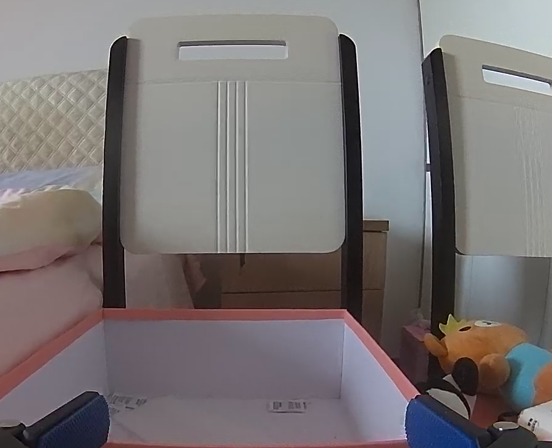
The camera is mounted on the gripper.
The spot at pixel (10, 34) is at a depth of 1.305 meters.
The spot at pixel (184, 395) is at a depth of 0.514 meters.
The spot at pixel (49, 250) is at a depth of 0.504 meters.
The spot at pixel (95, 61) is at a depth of 1.346 meters.
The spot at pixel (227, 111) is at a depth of 0.577 meters.
